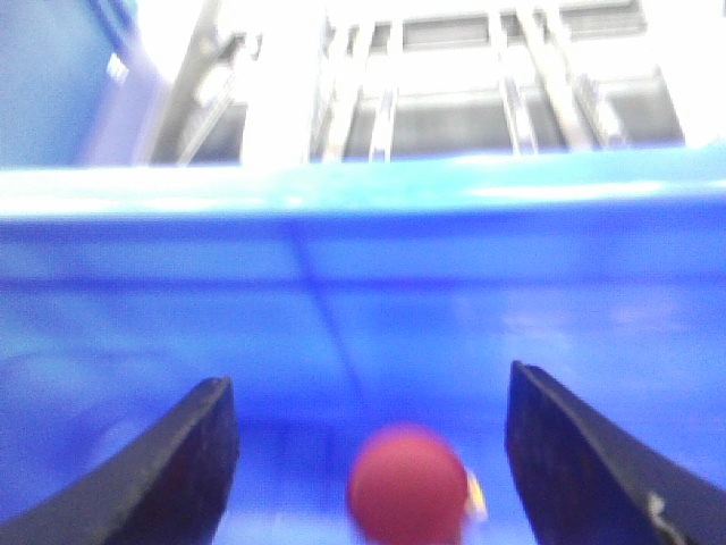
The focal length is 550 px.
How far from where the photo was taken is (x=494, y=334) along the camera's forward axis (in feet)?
0.602

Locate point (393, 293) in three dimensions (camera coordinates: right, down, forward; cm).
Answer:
(0.8, 1.0, 16.5)

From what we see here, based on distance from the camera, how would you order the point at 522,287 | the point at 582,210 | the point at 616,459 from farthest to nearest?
the point at 522,287 > the point at 582,210 > the point at 616,459

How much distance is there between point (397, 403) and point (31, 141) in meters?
0.248

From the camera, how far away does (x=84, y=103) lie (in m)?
0.364

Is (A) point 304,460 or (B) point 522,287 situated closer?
(B) point 522,287

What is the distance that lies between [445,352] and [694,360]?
84mm

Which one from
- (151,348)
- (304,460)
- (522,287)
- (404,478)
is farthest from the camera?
(304,460)

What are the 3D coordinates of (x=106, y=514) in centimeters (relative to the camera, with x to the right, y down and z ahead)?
(-3.2, 3.1, 6.9)

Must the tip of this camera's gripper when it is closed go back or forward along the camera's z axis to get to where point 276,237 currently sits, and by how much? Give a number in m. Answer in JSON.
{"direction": "forward", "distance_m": 0.028}

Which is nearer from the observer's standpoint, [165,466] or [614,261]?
[165,466]

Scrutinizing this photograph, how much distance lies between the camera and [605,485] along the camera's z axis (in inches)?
2.96

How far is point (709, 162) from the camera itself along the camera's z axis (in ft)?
0.427

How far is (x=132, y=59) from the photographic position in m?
0.424

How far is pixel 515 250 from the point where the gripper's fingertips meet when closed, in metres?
0.057

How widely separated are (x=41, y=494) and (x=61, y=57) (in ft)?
0.828

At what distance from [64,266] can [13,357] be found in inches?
2.82

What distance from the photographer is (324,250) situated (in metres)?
0.148

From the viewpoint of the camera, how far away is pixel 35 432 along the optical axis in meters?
0.227

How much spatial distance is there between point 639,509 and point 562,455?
0.023 m

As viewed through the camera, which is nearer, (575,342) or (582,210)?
(582,210)

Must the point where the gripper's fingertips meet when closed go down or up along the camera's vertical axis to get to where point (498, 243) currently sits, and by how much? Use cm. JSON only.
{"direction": "up", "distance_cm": 3.6}

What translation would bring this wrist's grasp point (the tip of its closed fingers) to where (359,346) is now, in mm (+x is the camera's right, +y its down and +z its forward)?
(-4, -1, 81)

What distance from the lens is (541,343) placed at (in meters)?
0.187

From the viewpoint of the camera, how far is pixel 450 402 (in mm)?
238

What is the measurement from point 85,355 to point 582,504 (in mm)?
197

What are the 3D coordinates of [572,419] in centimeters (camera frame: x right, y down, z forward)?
(3.3, 2.5, 9.0)
